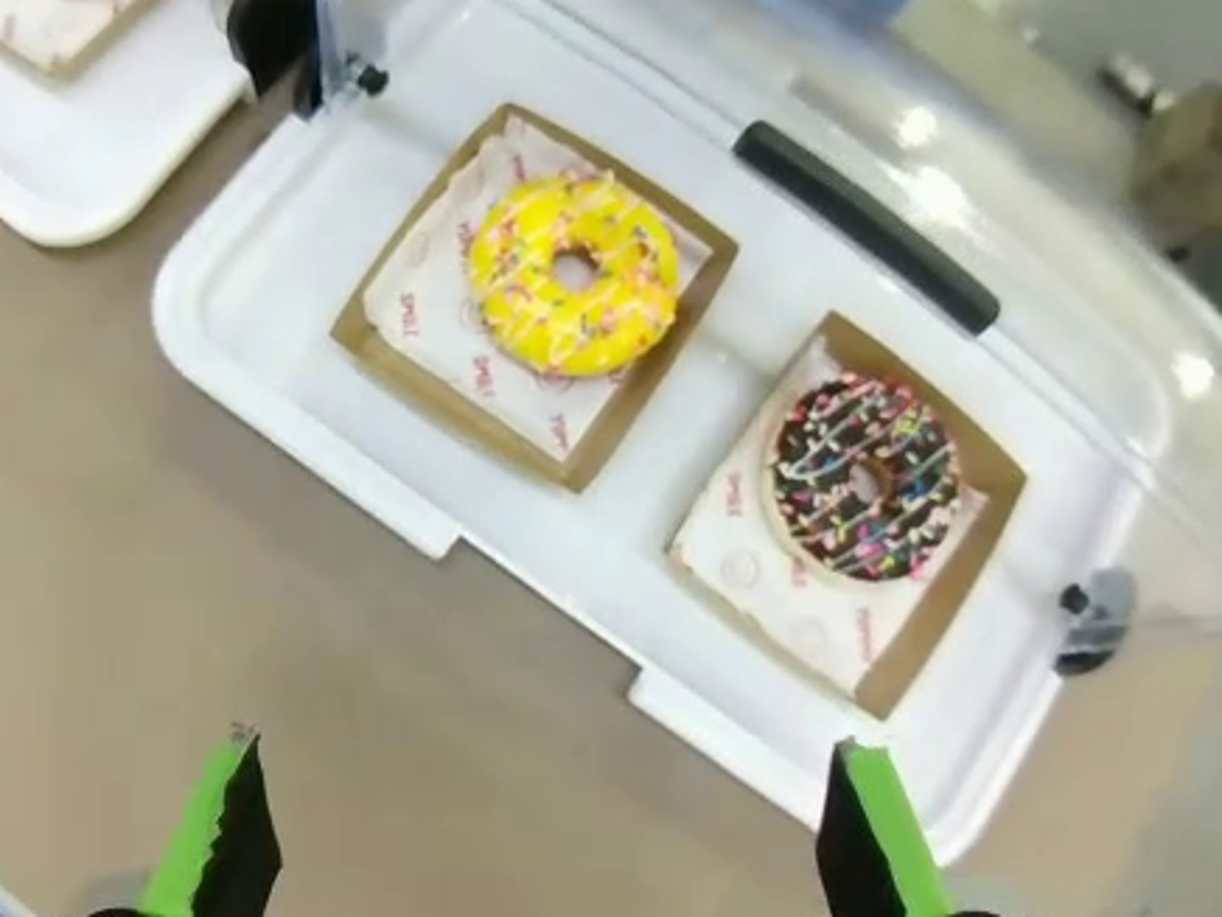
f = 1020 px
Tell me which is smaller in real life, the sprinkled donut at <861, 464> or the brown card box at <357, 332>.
sprinkled donut
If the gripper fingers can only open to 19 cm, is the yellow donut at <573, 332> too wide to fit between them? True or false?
False.
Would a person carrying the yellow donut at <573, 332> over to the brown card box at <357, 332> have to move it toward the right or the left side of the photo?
left
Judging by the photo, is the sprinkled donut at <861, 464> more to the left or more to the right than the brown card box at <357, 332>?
right
